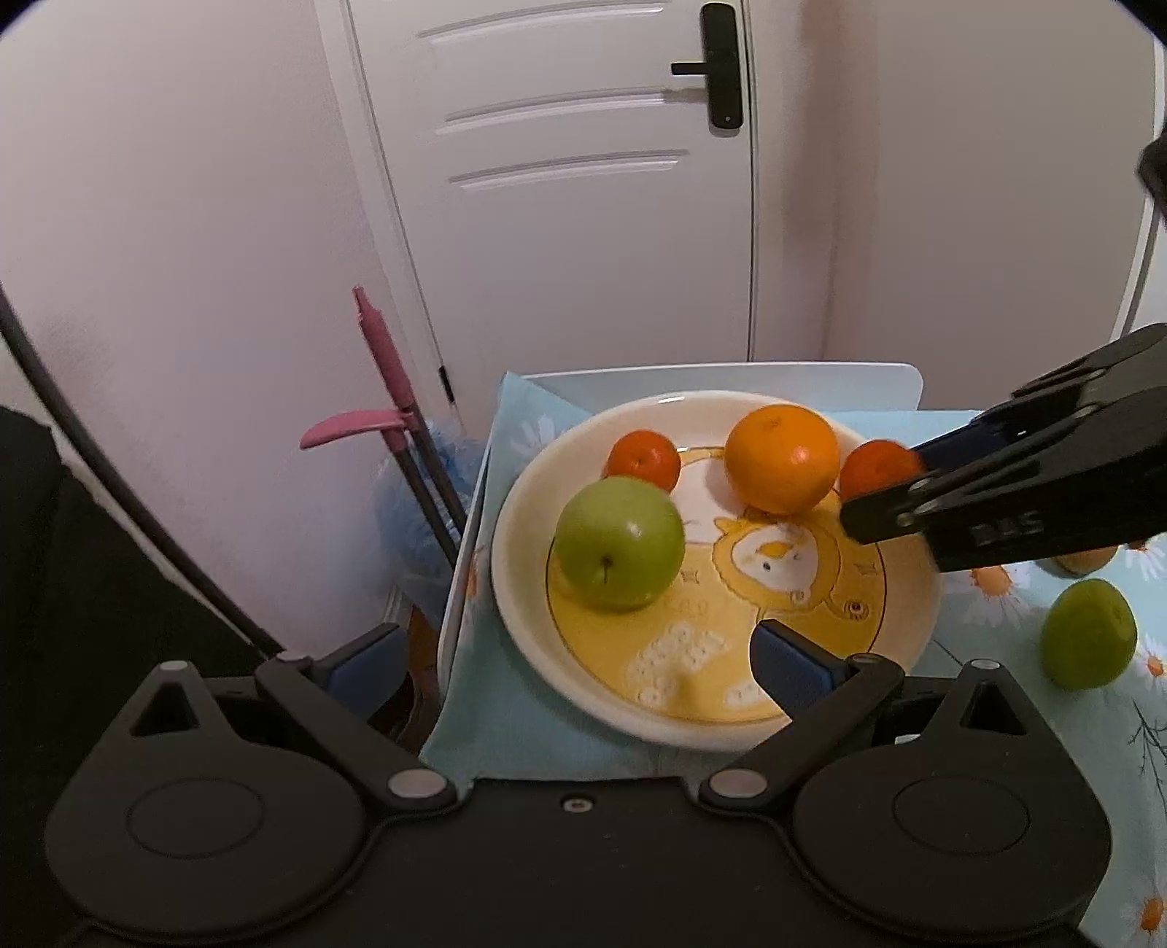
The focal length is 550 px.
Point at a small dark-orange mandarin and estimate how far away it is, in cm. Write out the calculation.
Position in the image: (642, 459)
Edges: (611, 450), (681, 467)
Size in the image = sqrt((681 - 611)^2 + (467 - 450)^2) = 72 px
Physical size: about 3.6 cm
Distance from the camera = focal length * physical size / size in the image = 550 * 3.6 / 72 = 27.5 cm
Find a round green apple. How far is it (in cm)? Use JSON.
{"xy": [621, 544], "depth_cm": 20.7}
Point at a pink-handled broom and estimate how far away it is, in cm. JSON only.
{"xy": [392, 364], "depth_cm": 41.3}
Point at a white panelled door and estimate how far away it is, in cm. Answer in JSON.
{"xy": [583, 182], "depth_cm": 95.8}
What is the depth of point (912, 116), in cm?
54.6
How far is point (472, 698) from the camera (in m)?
0.199
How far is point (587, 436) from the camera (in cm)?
28.1
